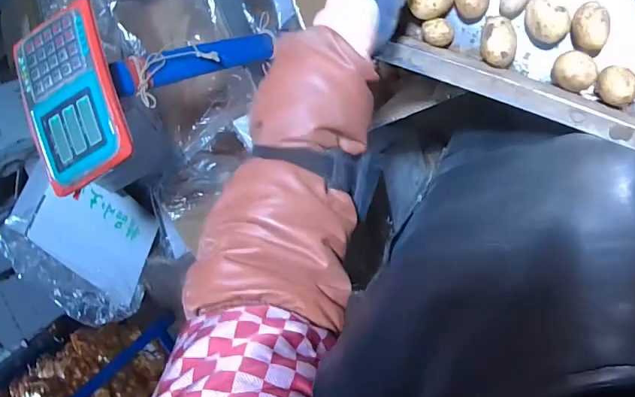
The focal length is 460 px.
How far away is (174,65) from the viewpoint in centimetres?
80.1

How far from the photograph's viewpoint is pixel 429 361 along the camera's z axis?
0.182m

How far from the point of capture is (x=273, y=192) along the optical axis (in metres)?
0.369

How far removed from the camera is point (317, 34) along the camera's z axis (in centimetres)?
39.0

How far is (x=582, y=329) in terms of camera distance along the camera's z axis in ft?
0.480

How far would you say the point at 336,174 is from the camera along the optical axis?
0.406 meters

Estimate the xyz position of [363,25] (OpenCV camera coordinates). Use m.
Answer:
(0.037, -0.156, 0.403)

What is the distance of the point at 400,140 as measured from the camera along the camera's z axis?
51.20 inches

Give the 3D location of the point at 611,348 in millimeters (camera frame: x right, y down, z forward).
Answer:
(97, 58, 133)

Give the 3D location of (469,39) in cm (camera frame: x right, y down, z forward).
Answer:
(17.0, -18.4, 48.9)

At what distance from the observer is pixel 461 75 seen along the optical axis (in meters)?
0.462

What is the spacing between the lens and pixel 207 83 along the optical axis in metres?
1.197
